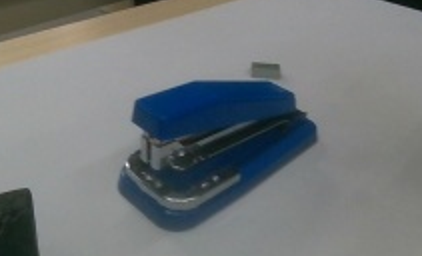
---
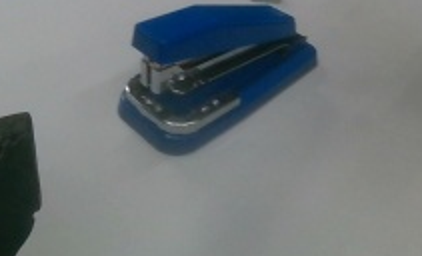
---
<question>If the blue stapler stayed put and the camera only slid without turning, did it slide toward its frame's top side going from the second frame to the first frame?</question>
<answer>yes</answer>
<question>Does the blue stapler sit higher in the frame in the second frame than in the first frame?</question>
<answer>yes</answer>
